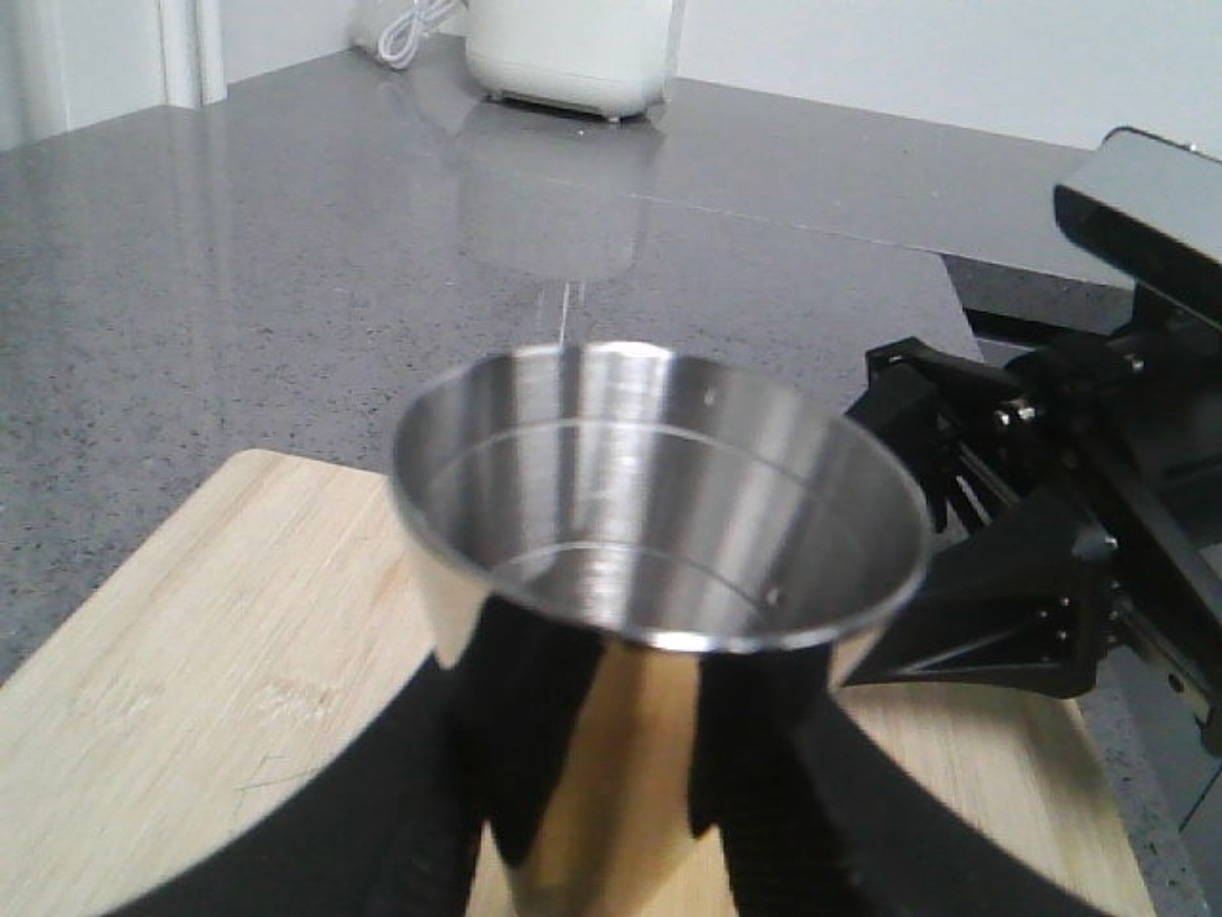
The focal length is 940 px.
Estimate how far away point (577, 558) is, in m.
0.110
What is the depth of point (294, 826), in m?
0.072
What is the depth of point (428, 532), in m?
0.072
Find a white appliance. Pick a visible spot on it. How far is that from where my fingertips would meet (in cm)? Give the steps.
Where the fingertips would meet: pixel (608, 688), depth ≈ 11.6 cm
White appliance: pixel (587, 56), depth ≈ 89.2 cm
Ahead = object depth - fingertip depth = 89.2 - 11.6 = 77.6 cm
Right of the fingertips ≈ -2.3 cm
Down from the fingertips ≈ -37.6 cm
Straight-line distance = √(ahead² + right² + down²) = √(77.6² + (-2.3)² + (-37.6)²) = 86.3 cm
